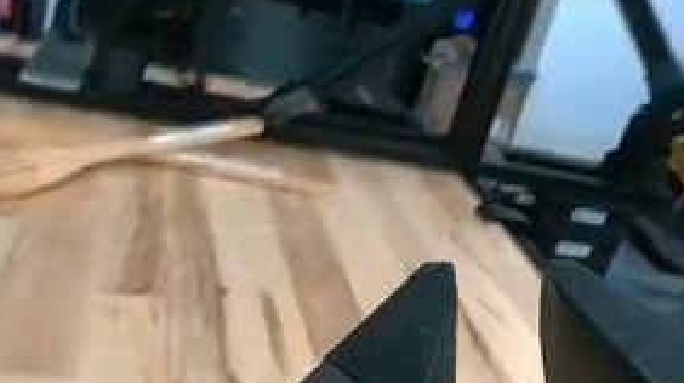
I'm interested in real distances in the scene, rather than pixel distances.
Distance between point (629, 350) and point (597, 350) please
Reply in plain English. The Euclidean distance from point (629, 350) to point (597, 350) measures 0.3 cm.
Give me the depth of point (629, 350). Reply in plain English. Point (629, 350) sits 7.4 cm from the camera.
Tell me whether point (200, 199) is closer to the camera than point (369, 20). yes
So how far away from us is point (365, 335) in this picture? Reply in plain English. Relative to the camera, point (365, 335) sits at a depth of 8.0 cm.
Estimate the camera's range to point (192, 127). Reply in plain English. Looking through the camera, point (192, 127) is about 76.7 cm away.
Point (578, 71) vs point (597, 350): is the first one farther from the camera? yes
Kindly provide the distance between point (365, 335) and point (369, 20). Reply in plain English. The 3D distance between point (365, 335) and point (369, 20) comes to 110.1 cm.
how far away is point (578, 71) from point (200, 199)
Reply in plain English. The real-world distance between point (200, 199) and point (578, 71) is approximately 292.7 cm.
